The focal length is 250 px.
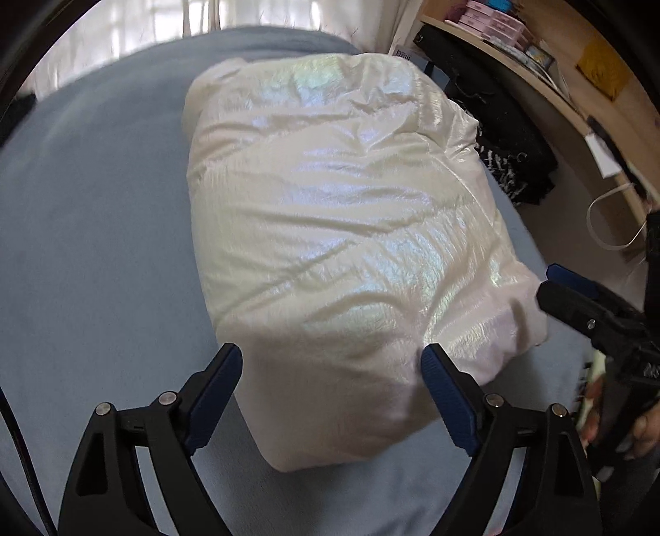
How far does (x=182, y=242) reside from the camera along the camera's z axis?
0.857ft

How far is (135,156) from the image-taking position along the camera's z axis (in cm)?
28.3

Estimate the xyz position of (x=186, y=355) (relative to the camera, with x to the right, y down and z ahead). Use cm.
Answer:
(-14.1, 7.5, 21.9)

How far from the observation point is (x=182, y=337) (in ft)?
0.737

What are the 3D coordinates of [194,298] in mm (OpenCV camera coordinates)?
(-141, 19, 243)

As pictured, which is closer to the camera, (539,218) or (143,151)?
(143,151)

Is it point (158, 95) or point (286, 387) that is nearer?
point (286, 387)

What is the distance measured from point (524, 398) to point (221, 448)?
431mm

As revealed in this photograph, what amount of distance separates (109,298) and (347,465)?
0.317 m

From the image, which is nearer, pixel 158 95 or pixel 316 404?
pixel 316 404

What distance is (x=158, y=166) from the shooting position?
0.941 ft

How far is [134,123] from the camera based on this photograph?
30.5 cm

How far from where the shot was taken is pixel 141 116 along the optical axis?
0.313 metres

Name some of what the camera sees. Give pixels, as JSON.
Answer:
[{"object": "blue bed", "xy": [95, 231]}, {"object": "wooden shelf", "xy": [562, 104]}, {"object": "shiny cream padded jacket", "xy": [342, 231]}]

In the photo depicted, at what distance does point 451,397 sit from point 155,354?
258 millimetres

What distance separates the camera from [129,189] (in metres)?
0.263

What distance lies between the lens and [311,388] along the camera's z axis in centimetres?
12.4

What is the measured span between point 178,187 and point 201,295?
0.522 feet
